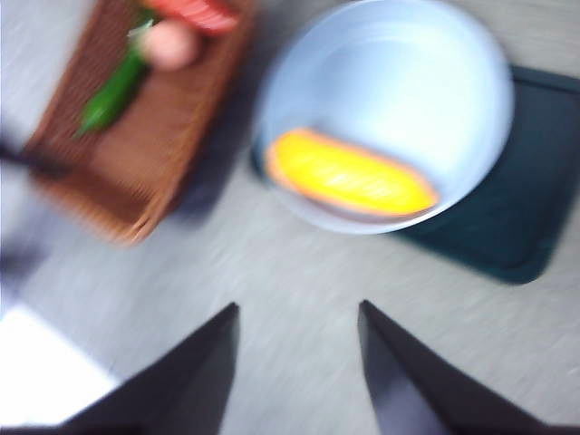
Question: If you stretched a string from the light-blue plate located at (409, 82) straight to the point at (278, 239), how long would it be? No need to be exact.
Answer: It comes to 7 inches.

Question: For the orange-yellow corn located at (348, 178) and the brown wicker basket located at (127, 163), whose distance to the camera is larger?
Answer: The brown wicker basket is deeper.

Question: Find the real distance, not the image one, between the brown wicker basket located at (127, 163) and the orange-yellow corn located at (348, 178). No need to be exact.
Answer: Estimated: 10 inches.

Question: How much more distant from the viewpoint is the point at (69, 109) than the point at (548, 23)? No need to be exact.
Answer: The point at (69, 109) sits 5 inches further back.

Question: What's the 3D distance the point at (548, 23) to the point at (69, 109)? No need to be exact.
Answer: Straight line: 18 inches.

Question: Estimate the real-world distance between the point at (79, 366) and the flat black tray located at (507, 199). No need to be exact.
Answer: Around 18 inches, point to point.

Question: Give the depth of the light-blue plate located at (409, 82) relative to the camera. No need to be exact.
Answer: 14 inches, roughly.

